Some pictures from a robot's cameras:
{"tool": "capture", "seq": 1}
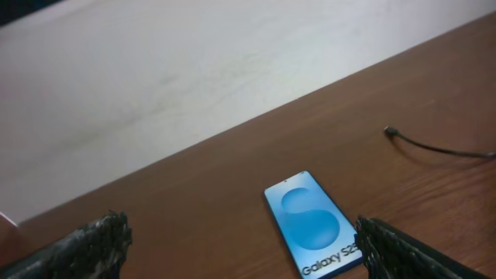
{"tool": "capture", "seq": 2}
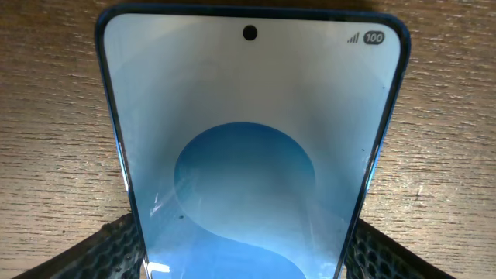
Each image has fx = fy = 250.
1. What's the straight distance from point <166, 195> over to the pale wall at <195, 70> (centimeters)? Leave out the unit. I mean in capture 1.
28.0
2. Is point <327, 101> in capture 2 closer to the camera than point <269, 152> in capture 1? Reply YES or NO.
YES.
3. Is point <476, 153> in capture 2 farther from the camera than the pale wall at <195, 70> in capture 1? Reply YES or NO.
NO.
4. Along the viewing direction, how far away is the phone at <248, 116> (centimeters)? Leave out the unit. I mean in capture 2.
6.7
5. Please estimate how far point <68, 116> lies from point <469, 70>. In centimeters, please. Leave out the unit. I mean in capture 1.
82.4
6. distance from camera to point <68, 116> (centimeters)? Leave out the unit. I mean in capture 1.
56.1
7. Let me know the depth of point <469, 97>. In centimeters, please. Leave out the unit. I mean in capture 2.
7.5
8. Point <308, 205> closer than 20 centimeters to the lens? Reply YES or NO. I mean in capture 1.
NO.
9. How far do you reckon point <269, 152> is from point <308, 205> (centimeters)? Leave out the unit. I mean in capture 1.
17.4
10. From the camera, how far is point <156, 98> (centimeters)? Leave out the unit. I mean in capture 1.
58.2
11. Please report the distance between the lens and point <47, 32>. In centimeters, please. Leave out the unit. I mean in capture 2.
6.9
